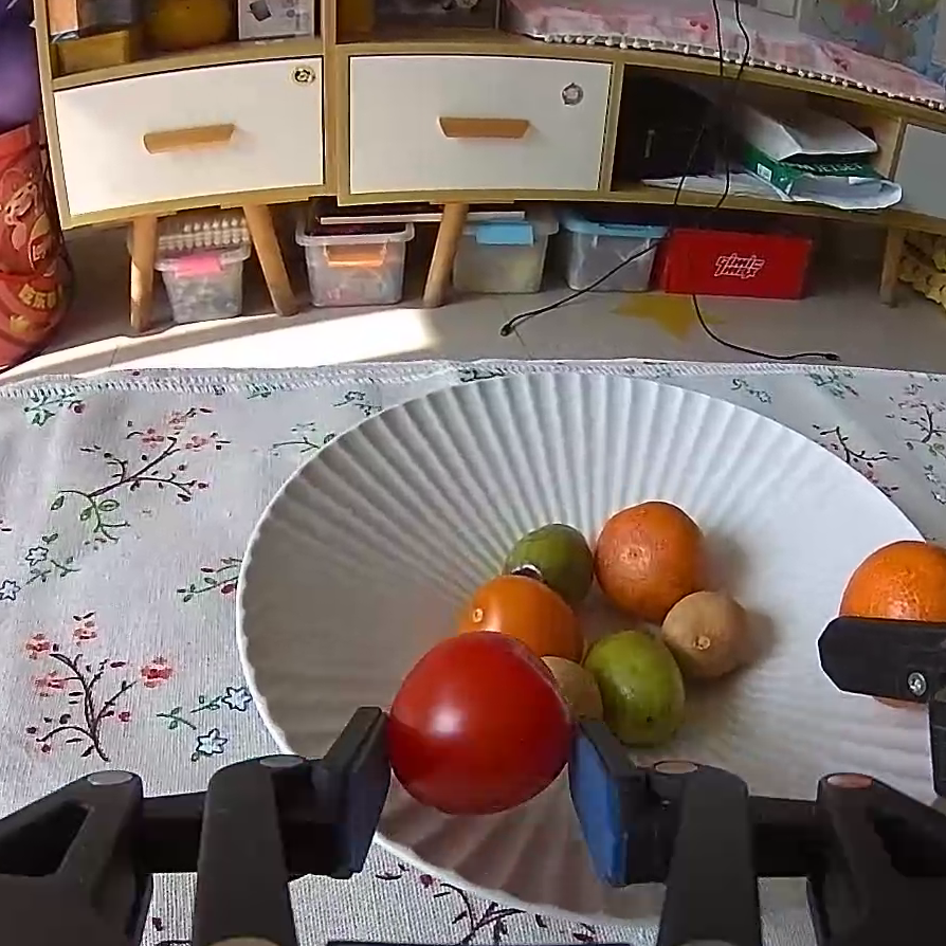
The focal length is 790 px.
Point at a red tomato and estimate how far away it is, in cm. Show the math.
Pixel: (480, 720)
Edges: (405, 787), (546, 669)
Size in the image = √((546 − 405)² + (787 − 669)²) = 184 px
Real size ≈ 3.4 cm
Distance from the camera = focal length × real size ÷ size in the image = 790 × 3.4 ÷ 184 = 14.6 cm
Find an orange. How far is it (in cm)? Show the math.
Pixel: (651, 543)
Edges: (605, 594), (695, 522)
Size in the image = √((695 − 605)² + (594 − 522)²) = 115 px
Real size ≈ 3.5 cm
Distance from the camera = focal length × real size ÷ size in the image = 790 × 3.5 ÷ 115 = 24.0 cm
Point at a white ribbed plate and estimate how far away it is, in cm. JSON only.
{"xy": [363, 562], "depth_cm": 23.4}
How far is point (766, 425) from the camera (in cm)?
27.6
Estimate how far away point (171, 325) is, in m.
1.085
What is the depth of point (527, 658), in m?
0.148
